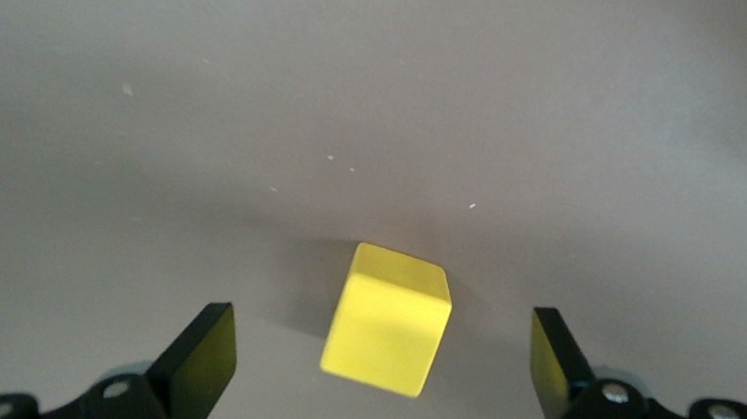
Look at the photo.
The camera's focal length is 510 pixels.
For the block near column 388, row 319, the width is 2 inches.
